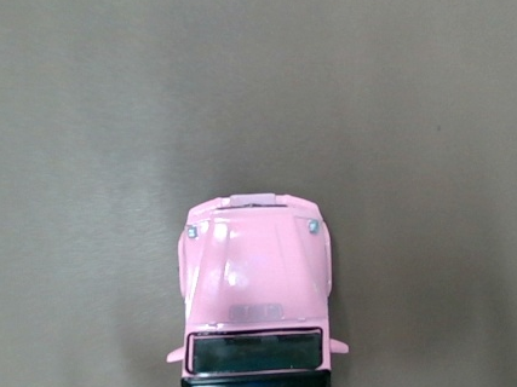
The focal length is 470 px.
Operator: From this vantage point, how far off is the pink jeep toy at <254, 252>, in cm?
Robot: 14.9 cm
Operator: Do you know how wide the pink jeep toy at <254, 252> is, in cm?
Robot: 5.0 cm
